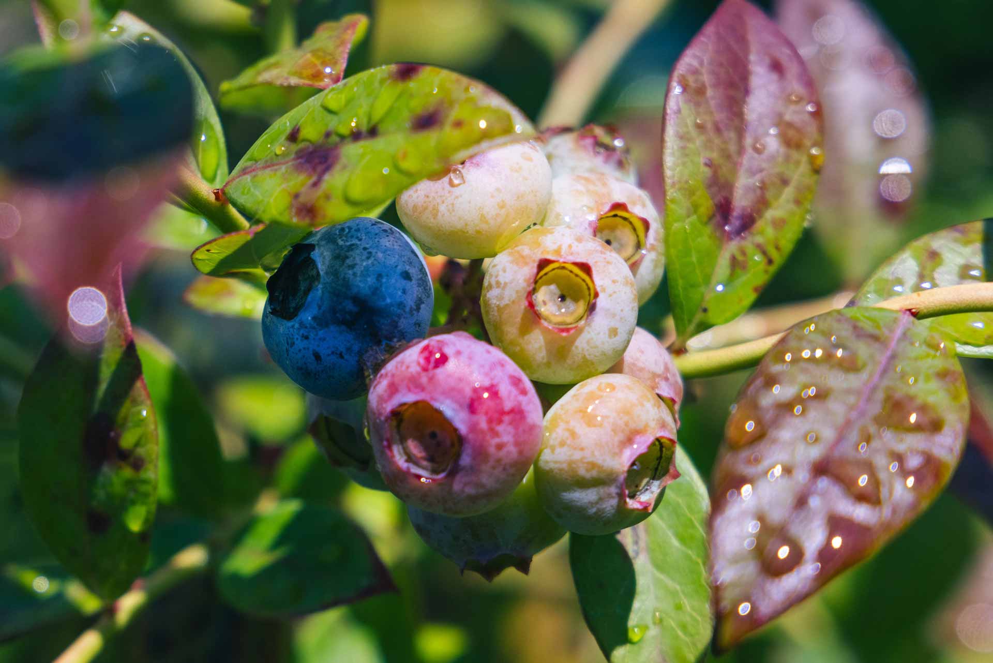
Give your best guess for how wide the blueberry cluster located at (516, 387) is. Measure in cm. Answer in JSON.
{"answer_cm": 3.2}
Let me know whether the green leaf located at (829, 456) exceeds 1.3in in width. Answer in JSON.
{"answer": false}
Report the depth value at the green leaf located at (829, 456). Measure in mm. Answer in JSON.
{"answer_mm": 93}
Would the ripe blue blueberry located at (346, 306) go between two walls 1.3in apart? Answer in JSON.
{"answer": true}
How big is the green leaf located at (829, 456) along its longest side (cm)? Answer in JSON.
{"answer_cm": 2.9}
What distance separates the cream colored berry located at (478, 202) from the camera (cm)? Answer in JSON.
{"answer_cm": 9.9}
